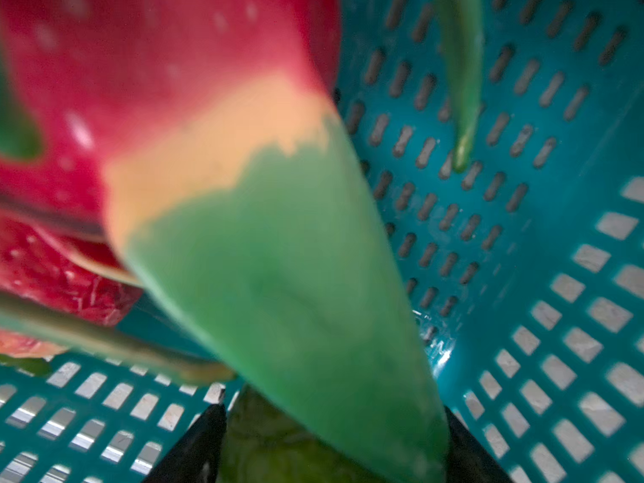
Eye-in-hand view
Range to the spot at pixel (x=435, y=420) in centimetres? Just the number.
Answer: 7.1
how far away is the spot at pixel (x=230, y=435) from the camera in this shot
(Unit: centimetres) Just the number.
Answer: 7.4
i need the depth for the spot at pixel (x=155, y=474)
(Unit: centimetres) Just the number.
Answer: 6.6
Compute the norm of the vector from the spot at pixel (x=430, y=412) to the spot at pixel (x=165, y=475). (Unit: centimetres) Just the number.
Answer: 6.4
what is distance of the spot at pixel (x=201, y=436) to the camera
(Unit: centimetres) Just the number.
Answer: 7.6
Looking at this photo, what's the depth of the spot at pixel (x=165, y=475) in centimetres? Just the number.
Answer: 6.5
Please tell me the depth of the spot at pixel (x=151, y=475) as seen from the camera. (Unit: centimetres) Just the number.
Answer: 6.6
